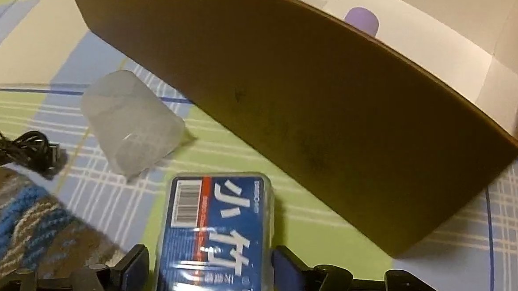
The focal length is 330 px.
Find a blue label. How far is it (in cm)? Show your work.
Position in the image: (215, 247)
Opposite edges: (162, 248), (262, 252)
Apparent size = sqrt((262 - 162)^2 + (252 - 248)^2) = 100 px
Actual size: about 4.1 cm
Depth = focal length * actual size / apparent size = 330 * 4.1 / 100 = 13.5 cm
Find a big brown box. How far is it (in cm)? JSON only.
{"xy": [299, 114], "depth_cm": 14.3}
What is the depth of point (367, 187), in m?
0.14
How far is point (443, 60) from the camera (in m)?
0.22
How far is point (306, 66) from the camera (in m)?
0.12
